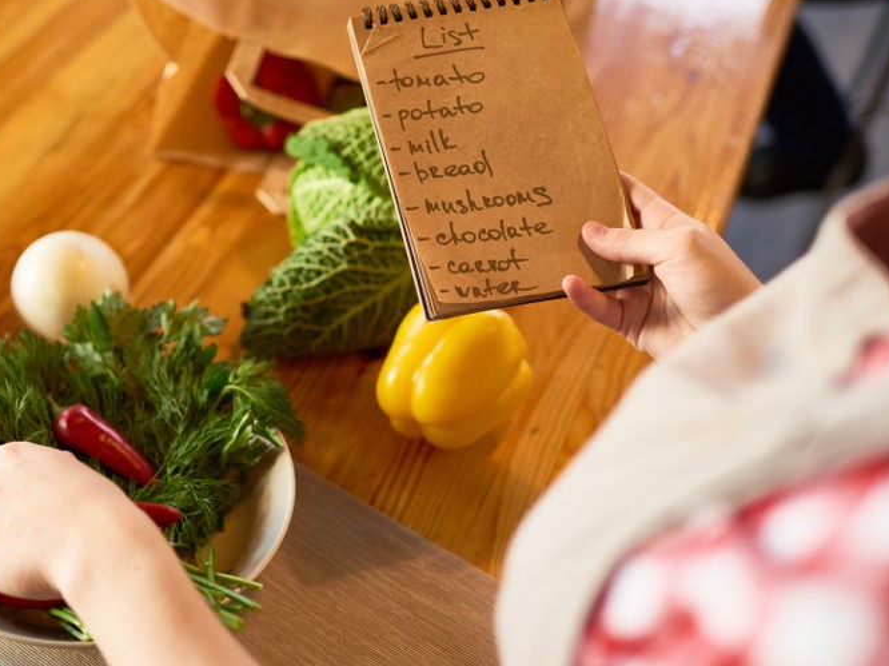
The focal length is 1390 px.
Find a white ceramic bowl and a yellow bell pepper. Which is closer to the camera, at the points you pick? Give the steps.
White ceramic bowl: pixel (36, 627), depth ≈ 67.4 cm
Yellow bell pepper: pixel (454, 378), depth ≈ 75.7 cm
Depths: 67.4 < 75.7
Closer to the camera: white ceramic bowl
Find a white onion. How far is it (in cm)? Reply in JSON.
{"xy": [64, 279], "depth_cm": 81.7}
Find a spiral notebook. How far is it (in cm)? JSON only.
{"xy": [489, 146], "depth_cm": 70.6}
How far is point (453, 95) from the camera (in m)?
0.708
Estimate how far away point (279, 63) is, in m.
0.953
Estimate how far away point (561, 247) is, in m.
0.698
